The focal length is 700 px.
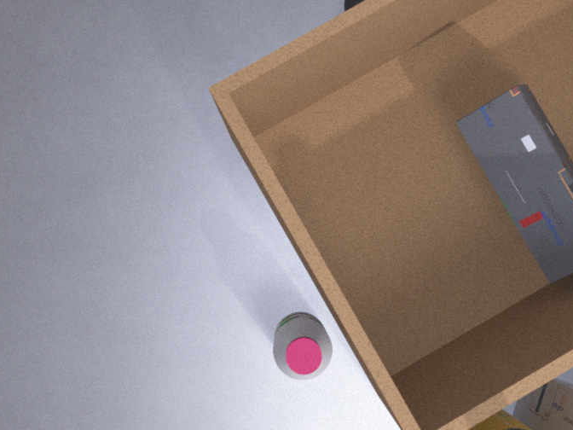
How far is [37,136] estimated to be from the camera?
28.47 inches

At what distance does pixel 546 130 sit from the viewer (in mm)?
637

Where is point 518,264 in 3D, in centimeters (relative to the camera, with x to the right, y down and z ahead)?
(23.6, 5.0, 71.4)

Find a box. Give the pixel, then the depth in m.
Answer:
(538,183), 0.622 m

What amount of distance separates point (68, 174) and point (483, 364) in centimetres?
44.2

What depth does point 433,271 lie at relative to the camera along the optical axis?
713 millimetres

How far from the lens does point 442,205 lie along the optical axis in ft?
2.353

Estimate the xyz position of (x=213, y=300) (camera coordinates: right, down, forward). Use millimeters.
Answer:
(-74, 87, 714)

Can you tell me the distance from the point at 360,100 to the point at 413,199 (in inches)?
4.55

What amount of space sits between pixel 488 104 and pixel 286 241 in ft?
0.782

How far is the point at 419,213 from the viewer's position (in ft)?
2.351

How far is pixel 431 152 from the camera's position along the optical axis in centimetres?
72.0

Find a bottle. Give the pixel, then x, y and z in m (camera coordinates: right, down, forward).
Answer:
(302, 346), at (0.013, 0.109, 0.582)

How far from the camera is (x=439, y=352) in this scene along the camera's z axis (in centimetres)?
69.0

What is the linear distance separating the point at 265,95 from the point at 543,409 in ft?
1.245

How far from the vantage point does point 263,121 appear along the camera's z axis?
0.669 metres
